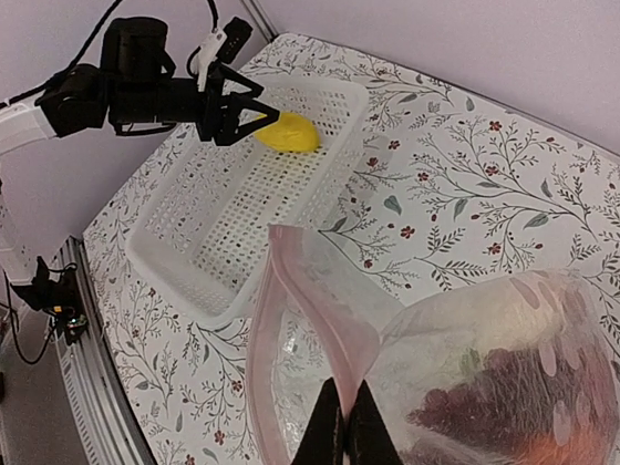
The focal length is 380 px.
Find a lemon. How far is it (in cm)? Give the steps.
Location: (292, 134)
Endpoints: (287, 111), (287, 151)
Apparent span = 151 - 111 = 40 px
Real span ≈ 6.1 cm
Distance = focal length × real span / apparent span = 380 × 6.1 / 40 = 58.0 cm
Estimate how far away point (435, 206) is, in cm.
45.4
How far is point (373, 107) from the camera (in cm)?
59.0
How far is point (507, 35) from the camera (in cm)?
41.1
